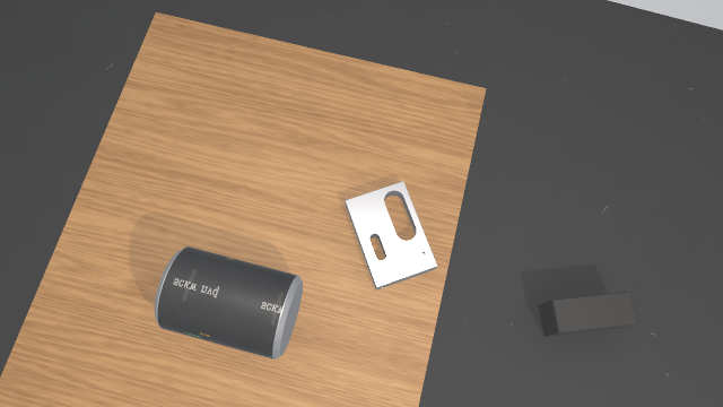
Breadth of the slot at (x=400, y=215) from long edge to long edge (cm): 2.0
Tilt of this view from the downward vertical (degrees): 17
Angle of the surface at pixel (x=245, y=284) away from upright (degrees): 67
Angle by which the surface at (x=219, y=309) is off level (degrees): 17
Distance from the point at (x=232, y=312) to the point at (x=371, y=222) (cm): 15.8
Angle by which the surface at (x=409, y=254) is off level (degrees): 0
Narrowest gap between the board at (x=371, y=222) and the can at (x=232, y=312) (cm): 6.4
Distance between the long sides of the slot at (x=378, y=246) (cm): 1.0
